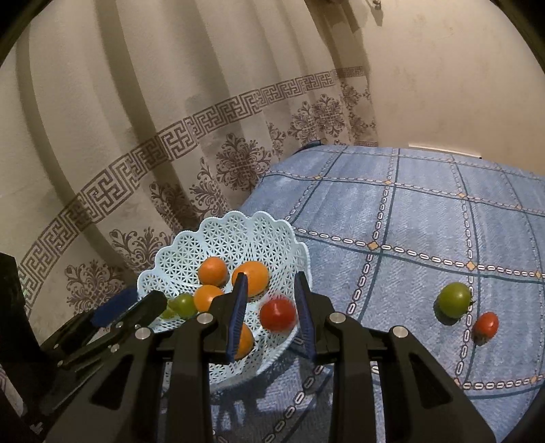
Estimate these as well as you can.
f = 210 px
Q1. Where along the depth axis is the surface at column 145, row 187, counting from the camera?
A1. 30.3cm

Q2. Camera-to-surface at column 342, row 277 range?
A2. 21.0cm

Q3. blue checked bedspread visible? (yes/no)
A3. Yes

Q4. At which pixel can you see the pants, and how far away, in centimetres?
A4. No pants in view, so I can't say.

